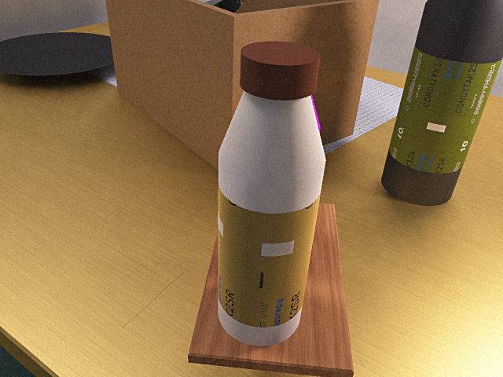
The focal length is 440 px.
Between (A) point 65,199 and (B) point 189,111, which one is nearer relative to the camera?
(A) point 65,199

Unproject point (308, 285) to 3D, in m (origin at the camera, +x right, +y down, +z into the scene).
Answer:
(0.034, 0.059, 0.264)

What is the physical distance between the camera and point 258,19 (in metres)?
0.400

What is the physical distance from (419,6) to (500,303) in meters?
0.810

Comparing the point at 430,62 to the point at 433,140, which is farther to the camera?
the point at 433,140

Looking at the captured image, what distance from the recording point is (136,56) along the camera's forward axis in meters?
0.574

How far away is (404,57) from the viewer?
40.60 inches

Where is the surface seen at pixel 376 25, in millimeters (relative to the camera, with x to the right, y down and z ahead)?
(296, -387, 1035)

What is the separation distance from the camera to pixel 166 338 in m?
0.305

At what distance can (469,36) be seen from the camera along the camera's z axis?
359 millimetres

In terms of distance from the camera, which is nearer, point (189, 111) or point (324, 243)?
point (324, 243)

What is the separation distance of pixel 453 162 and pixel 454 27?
0.130 m

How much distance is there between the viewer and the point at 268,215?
179 millimetres

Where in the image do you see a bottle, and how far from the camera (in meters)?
(269, 193), 0.173 meters

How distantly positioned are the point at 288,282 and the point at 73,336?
0.182m

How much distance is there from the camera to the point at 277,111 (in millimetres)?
163

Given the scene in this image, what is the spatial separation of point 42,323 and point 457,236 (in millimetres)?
362

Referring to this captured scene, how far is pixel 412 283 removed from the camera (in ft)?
1.180
